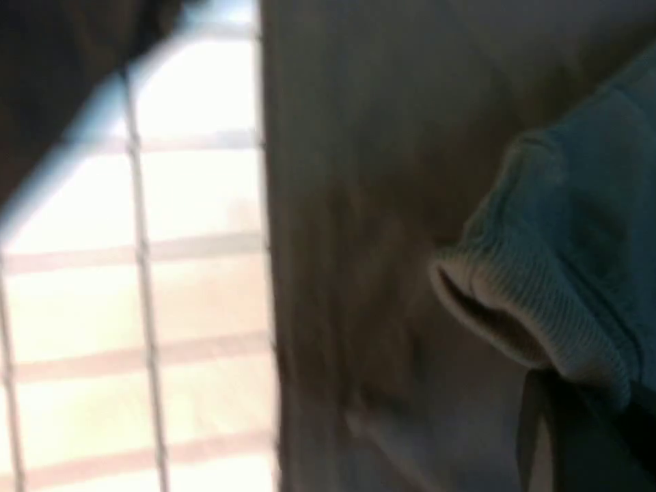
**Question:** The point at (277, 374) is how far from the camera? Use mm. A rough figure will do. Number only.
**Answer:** 228

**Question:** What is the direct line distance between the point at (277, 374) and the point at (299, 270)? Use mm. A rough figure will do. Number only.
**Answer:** 39

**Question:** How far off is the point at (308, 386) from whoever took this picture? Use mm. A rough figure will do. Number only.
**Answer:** 230

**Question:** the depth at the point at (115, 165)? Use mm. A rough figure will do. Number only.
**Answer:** 212

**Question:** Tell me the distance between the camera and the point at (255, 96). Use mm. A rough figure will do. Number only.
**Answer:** 218

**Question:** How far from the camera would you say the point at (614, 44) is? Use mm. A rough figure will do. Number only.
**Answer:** 234

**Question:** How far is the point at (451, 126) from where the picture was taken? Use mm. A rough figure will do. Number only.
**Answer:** 226

